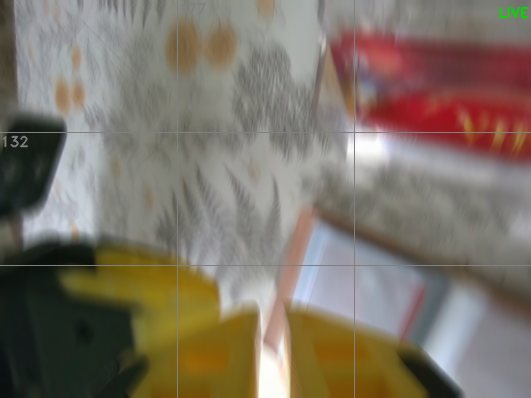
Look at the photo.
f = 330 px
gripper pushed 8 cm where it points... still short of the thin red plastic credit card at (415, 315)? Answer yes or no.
no
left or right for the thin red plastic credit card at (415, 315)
right
